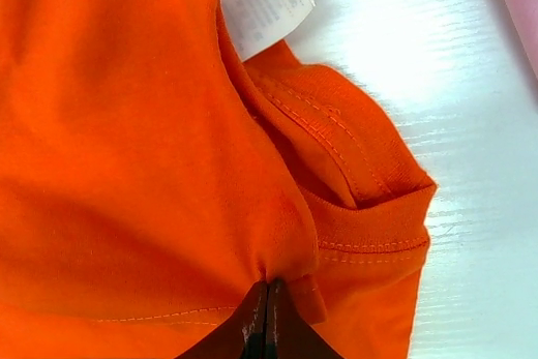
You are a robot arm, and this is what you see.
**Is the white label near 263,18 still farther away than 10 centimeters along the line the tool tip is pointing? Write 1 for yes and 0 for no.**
0

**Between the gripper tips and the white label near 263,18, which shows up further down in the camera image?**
the gripper tips

